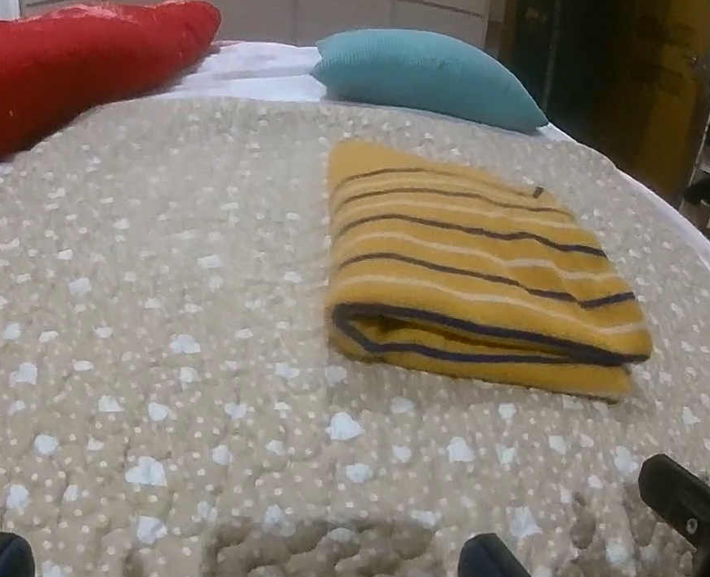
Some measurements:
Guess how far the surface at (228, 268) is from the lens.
About 0.338 m
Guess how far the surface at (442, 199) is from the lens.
About 0.339 m
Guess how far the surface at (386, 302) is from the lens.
About 0.252 m
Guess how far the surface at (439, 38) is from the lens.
About 0.881 m
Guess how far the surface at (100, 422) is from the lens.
About 0.203 m
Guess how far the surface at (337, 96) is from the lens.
About 0.875 m
